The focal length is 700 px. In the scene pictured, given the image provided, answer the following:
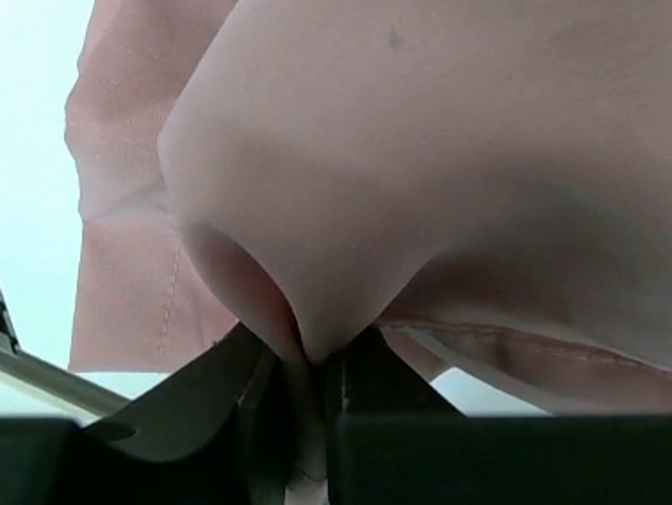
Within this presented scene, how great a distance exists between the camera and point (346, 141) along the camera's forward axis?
11.5 cm

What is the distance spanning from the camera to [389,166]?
0.380ft

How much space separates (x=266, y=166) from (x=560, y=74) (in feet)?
0.166

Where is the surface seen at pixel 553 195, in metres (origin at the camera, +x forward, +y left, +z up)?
(0.122, -0.038, 0.010)

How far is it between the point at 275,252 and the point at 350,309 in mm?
16

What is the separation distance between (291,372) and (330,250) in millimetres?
21

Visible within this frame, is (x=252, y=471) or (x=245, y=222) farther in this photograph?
(x=245, y=222)

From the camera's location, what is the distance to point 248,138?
0.118 meters

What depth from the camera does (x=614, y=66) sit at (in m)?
0.112

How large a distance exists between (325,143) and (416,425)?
8.4 cm

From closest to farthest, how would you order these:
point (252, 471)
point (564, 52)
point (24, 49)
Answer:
1. point (252, 471)
2. point (564, 52)
3. point (24, 49)

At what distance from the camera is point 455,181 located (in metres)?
0.118

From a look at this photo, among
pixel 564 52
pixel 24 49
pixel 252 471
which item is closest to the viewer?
pixel 252 471

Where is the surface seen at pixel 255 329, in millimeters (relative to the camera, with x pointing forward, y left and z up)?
(115, 13, -12)

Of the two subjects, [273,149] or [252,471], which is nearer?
[252,471]

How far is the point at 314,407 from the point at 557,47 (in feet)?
0.231

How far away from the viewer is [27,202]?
282 millimetres

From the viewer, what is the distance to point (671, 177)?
0.118m

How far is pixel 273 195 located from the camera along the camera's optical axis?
0.116 m

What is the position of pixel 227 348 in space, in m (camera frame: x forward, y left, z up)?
(0.107, 0.016, -0.015)

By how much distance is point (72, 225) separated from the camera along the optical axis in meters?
0.279

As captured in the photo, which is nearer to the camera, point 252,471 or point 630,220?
point 252,471
